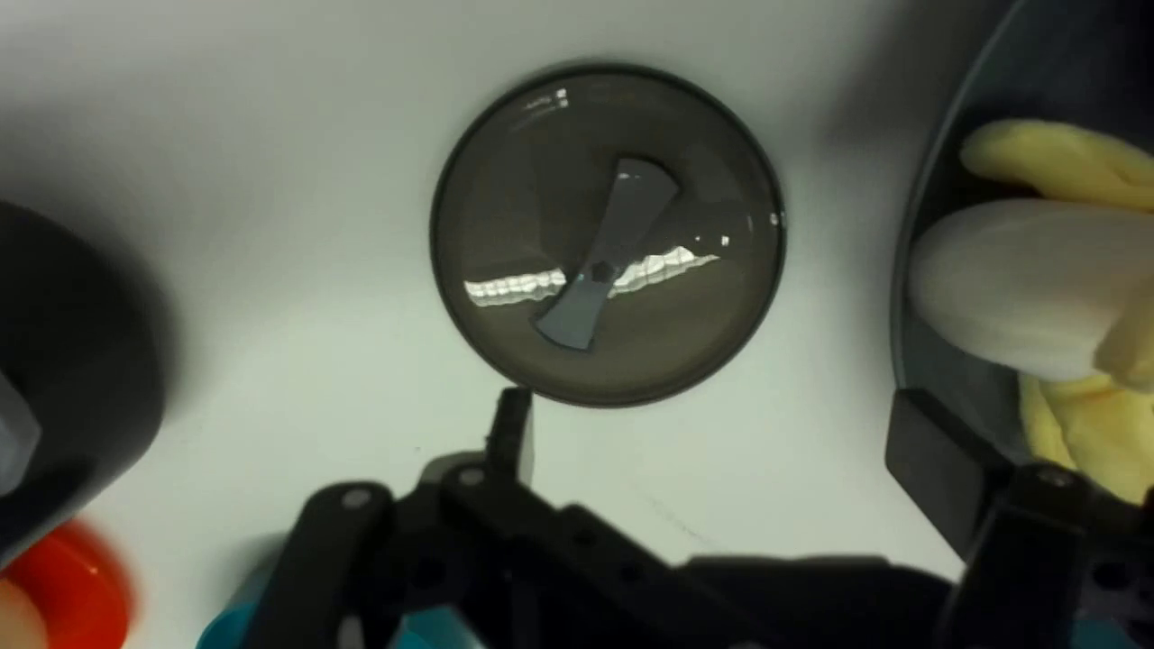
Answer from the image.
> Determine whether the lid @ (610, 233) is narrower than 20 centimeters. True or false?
True
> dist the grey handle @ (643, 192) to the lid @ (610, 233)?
Roughly 1.5 centimeters
